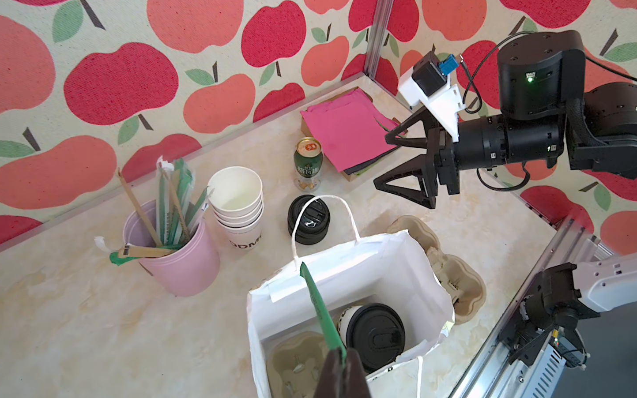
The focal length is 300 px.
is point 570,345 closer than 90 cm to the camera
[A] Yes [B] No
A
